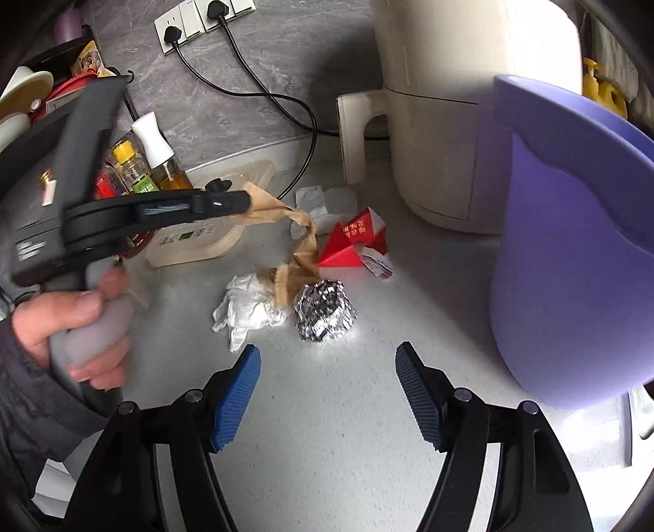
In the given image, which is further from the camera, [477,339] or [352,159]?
[352,159]

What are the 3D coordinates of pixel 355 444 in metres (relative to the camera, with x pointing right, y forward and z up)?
(0.019, 0.137, -0.106)

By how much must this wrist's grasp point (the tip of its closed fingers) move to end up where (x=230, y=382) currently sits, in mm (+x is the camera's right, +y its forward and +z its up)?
(-36, -48, 0)

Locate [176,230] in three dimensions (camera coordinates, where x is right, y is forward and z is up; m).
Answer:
(-0.219, 0.314, 0.073)

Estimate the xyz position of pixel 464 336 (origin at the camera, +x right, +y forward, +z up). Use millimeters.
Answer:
(104, 166, -42)

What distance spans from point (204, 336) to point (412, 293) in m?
0.194

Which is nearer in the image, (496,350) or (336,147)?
(496,350)

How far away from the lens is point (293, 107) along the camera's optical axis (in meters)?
0.332

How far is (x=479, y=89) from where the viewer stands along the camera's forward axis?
112 mm

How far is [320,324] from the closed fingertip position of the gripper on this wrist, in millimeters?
34

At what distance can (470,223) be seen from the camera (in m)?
0.208

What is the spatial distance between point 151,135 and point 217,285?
31.1 cm

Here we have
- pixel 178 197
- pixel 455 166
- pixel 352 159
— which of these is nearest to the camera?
pixel 178 197

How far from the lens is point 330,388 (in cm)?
16.6

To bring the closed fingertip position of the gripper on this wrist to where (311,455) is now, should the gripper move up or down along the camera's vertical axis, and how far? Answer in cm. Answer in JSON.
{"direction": "down", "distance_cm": 7.9}

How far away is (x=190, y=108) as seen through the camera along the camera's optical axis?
0.322 metres

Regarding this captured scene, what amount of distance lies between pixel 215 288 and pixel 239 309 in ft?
0.223

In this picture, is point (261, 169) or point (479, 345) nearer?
point (479, 345)

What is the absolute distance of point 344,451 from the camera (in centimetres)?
13.6

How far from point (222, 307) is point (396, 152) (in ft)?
0.778

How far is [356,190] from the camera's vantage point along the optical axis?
31.4 centimetres

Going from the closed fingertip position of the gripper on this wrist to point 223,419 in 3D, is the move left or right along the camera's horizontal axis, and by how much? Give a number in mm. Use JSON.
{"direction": "left", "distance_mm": 34}

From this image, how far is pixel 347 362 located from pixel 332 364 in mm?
11

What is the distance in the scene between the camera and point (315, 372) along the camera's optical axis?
17.6 centimetres

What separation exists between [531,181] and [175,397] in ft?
0.936

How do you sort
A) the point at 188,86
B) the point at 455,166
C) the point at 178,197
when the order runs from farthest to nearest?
1. the point at 188,86
2. the point at 455,166
3. the point at 178,197

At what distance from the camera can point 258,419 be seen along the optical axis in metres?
0.159
